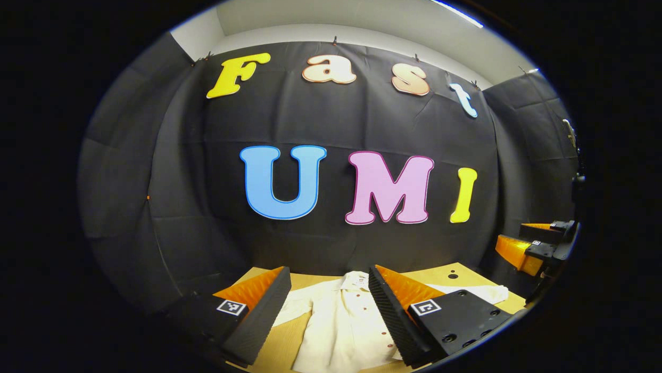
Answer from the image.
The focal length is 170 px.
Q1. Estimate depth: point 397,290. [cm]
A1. 9.1

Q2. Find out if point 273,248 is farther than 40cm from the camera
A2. yep

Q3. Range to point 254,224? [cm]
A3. 65.8

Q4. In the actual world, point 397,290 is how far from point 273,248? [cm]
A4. 70.5

